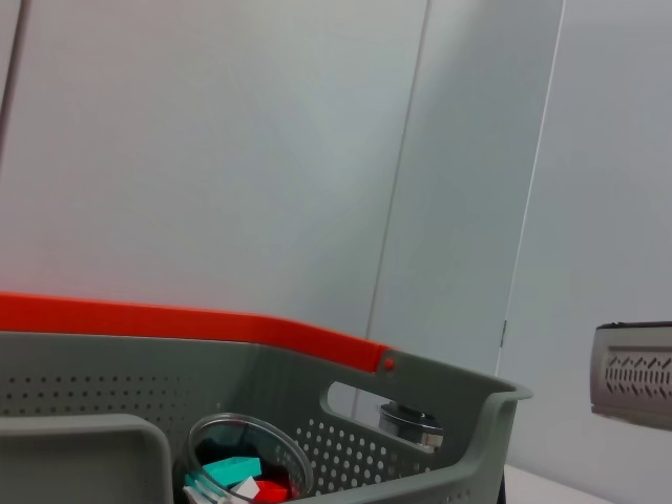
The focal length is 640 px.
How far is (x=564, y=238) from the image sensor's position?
3.178 ft

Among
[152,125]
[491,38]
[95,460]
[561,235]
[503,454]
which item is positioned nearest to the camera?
[95,460]

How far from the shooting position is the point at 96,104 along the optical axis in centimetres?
43.5

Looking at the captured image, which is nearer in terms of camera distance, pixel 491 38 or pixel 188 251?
pixel 188 251

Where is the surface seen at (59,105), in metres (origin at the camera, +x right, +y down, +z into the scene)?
(-0.174, -0.097, 0.416)

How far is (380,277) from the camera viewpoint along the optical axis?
71.1 centimetres

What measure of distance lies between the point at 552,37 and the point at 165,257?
76.4cm

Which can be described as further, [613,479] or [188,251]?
[613,479]

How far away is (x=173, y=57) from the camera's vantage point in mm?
475

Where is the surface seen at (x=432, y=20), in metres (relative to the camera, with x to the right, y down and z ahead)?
(0.114, -0.263, 0.718)

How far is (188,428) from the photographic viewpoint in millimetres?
502

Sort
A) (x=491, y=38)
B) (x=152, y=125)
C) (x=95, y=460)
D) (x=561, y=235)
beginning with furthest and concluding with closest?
(x=561, y=235) → (x=491, y=38) → (x=152, y=125) → (x=95, y=460)

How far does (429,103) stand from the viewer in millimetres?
737

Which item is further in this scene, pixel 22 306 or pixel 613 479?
pixel 613 479

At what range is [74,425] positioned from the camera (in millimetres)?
171

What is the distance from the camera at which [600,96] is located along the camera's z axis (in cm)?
95.9

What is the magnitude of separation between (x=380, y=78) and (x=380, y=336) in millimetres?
283

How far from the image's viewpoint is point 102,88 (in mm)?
436

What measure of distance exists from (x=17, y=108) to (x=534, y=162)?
0.801 meters

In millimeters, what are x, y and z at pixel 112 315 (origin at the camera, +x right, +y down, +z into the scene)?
(-152, 42, 451)

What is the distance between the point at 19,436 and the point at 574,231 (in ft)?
3.003

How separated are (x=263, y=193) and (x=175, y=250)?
0.327 ft

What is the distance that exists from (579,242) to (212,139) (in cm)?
64.5
